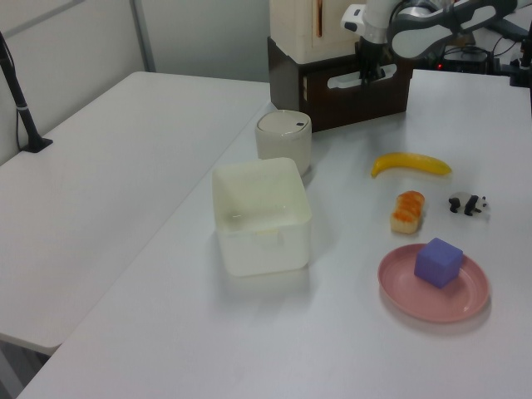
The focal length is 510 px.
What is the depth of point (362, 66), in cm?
132.5
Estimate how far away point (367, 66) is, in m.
1.29
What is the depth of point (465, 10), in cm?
95.4
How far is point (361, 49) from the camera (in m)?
1.24
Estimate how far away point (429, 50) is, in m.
1.05
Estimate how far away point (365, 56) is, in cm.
129.5
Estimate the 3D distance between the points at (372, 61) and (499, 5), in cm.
37.6
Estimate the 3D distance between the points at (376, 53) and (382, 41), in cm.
4.7
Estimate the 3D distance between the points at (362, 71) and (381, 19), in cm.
22.0
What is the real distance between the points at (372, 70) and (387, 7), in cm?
24.0
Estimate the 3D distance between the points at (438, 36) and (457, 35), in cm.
3.6
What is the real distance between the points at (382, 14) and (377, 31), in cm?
4.7
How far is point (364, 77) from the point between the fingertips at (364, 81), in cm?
3.2
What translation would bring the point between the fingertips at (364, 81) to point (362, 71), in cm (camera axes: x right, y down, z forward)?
-1.3, -1.9, -3.1
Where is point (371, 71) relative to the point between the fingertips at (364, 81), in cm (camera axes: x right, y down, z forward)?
1.0, -1.5, -4.8
